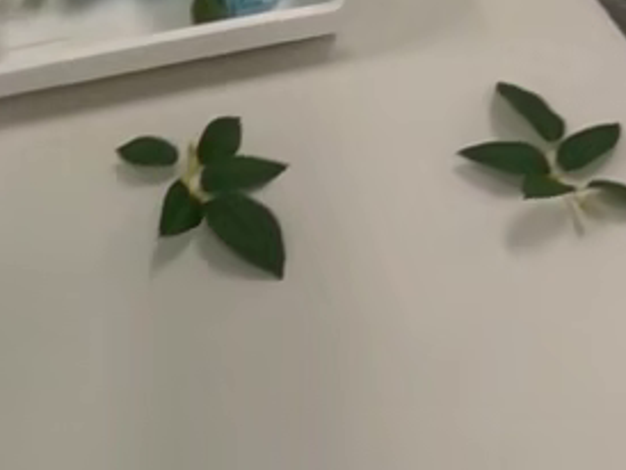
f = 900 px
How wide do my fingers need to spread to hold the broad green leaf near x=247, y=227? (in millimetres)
37
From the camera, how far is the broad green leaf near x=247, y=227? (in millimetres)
572
